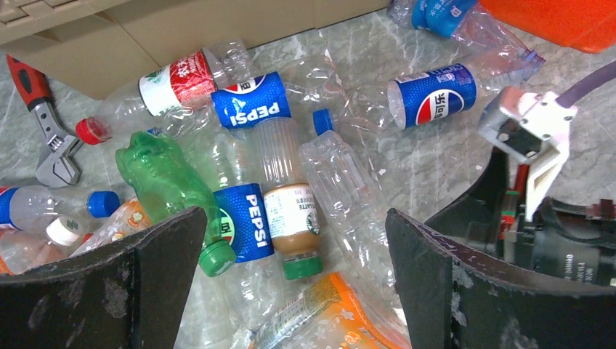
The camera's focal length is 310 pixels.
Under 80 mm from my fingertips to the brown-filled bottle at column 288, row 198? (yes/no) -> No
